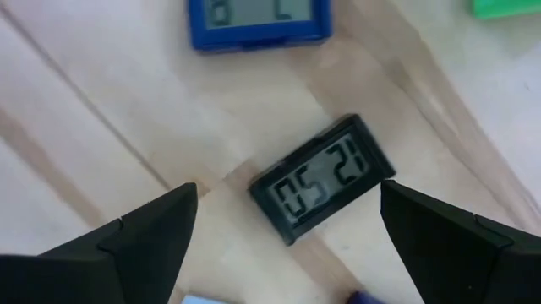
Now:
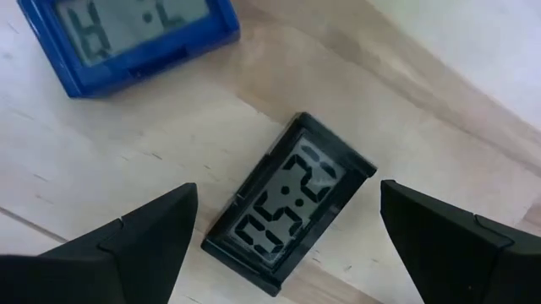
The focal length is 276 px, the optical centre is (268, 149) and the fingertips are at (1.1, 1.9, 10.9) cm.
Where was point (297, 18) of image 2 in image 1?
[371, 42]
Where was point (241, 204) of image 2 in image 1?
[285, 168]
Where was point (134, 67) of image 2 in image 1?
[242, 40]
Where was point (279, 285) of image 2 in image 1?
[293, 239]
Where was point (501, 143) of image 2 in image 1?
[494, 189]
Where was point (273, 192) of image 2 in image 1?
[312, 167]
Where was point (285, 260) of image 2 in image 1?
[303, 222]
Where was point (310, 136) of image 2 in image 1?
[354, 134]
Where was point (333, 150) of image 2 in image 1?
[367, 150]
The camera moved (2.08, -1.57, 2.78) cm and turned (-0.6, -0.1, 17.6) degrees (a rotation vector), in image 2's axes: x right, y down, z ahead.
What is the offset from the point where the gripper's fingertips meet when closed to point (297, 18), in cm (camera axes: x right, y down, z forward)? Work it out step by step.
Match in image 1: (371, 42)
Lens distortion: small
Corrected for the turn = (371, 42) rotated by (0.6, 0.1, -17.6) degrees = (334, 12)
Disparity in x = 334 - 297 = 37 px
Pixels from centre = 334 - 268 = 66 px
Depth = (focal length * move right - pixels from centre * move ahead) / disparity = (276 * 2.08 - 66 * 2.78) / 37 = (574.08 - 183.48) / 37 = 390.6 / 37 = 10.6 cm
Right of the camera = (x - centre x) * depth / focal length = (297 - 268) * 10.6 / 276 = 1.1 cm
Down from the camera = (y - centre y) * depth / focal length = (18 - 149) * 10.6 / 276 = -5.0 cm
Offset = (right, down, depth) - fingertips = (1.1, -5.0, 10.6) - (1.1, 1.9, 10.9) = (0.0, -6.9, -0.3) cm
Would closing now pinch that exact spot? no
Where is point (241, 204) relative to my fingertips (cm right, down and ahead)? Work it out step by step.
Match in image 1: (285, 168)
Lens distortion: small
Corrected for the turn = (285, 168) rotated by (0.6, 0.1, -17.6) degrees = (290, 159)
Disparity in x = 290 - 241 = 49 px
Pixels from centre = 290 - 268 = 22 px
Depth = (focal length * move right - pixels from centre * move ahead) / disparity = (276 * 2.08 - 22 * 2.78) / 49 = (574.08 - 61.16) / 49 = 512.92 / 49 = 10.5 cm
Right of the camera = (x - centre x) * depth / focal length = (241 - 268) * 10.5 / 276 = -1.0 cm
Down from the camera = (y - centre y) * depth / focal length = (204 - 149) * 10.5 / 276 = 2.1 cm
Offset = (right, down, depth) - fingertips = (-1.0, 2.1, 10.5) - (1.1, 1.9, 10.9) = (-2.1, 0.2, -0.4) cm
Would closing now pinch that exact spot? maybe
